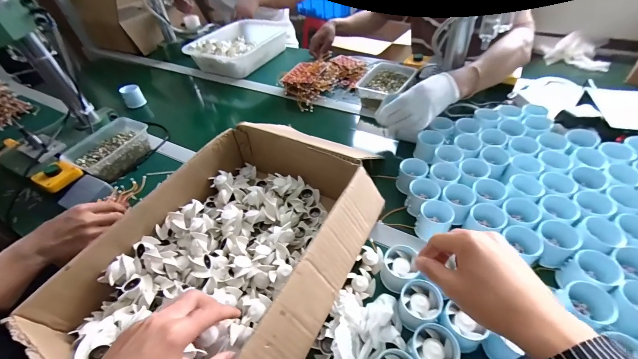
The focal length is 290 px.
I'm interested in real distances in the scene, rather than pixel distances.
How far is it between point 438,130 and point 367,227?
0.318 m

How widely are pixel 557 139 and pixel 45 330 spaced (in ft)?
2.880

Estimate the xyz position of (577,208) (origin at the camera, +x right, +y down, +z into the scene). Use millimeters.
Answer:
(411, 46, 458)

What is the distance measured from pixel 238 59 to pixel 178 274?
2.424ft

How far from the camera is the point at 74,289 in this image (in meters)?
0.391

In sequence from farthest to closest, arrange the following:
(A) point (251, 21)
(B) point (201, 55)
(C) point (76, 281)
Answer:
(A) point (251, 21), (B) point (201, 55), (C) point (76, 281)

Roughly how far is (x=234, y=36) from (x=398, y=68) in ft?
2.377

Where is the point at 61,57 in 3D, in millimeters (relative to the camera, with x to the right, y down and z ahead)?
(-613, -291, 688)

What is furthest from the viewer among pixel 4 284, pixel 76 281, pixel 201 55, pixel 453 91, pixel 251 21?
pixel 251 21

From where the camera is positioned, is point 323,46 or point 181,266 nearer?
point 181,266

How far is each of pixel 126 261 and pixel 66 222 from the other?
0.513 feet

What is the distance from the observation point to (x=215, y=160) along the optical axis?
0.556 m

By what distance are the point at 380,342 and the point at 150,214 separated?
0.390 metres

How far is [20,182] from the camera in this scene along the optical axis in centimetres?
63.4

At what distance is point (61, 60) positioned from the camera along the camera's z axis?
0.682m

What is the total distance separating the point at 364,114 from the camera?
0.798 meters

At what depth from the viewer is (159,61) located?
1.246 metres

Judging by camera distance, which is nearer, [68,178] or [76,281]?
[76,281]

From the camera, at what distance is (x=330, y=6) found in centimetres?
231.5

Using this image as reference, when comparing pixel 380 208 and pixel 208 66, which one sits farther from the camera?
pixel 208 66

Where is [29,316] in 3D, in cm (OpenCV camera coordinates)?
(-35.4, 16.7, 35.2)

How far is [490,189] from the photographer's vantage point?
1.684 feet

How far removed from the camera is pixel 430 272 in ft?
1.031
